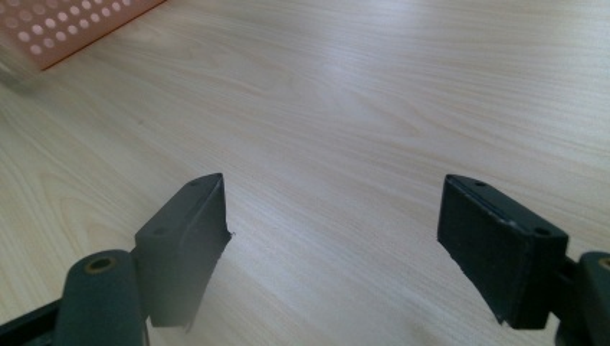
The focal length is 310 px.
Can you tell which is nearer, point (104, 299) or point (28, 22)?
point (104, 299)

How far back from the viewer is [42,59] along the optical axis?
0.357 meters

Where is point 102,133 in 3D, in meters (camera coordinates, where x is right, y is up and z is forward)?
(-0.171, 0.033, 0.263)

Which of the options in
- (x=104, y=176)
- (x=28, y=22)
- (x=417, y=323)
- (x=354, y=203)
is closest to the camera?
(x=417, y=323)

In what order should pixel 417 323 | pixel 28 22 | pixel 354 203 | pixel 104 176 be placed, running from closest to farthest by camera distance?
pixel 417 323, pixel 354 203, pixel 104 176, pixel 28 22

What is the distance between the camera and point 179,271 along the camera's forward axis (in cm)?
6.8

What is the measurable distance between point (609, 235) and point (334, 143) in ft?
0.480

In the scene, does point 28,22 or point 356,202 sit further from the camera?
point 28,22

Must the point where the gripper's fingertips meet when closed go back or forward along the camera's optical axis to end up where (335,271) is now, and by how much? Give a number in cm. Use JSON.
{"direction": "forward", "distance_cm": 4.4}

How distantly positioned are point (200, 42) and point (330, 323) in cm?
31.2

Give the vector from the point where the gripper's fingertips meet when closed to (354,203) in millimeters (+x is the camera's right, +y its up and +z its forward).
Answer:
(20, -11, 66)

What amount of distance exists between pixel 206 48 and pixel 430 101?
0.232 meters

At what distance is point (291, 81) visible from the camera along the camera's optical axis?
0.263 meters

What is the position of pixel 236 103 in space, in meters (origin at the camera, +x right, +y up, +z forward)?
(-0.056, 0.057, 0.257)

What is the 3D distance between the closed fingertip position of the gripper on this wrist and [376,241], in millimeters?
65

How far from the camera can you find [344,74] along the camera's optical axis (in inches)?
10.08

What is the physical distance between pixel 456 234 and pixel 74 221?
23.0 cm

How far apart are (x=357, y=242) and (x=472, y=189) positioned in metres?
0.087

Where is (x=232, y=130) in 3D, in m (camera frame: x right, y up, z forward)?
(-0.055, 0.032, 0.237)

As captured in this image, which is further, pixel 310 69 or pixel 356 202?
pixel 310 69

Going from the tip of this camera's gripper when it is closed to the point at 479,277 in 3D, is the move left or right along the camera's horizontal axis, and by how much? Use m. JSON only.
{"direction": "right", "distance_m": 0.037}

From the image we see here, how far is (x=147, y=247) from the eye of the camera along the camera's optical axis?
6.6 centimetres

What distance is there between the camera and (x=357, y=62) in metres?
0.263

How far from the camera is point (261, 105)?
0.816ft

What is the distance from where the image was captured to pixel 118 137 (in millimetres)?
255

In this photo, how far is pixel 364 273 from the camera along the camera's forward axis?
0.503 ft

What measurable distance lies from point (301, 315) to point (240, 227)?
0.202 ft
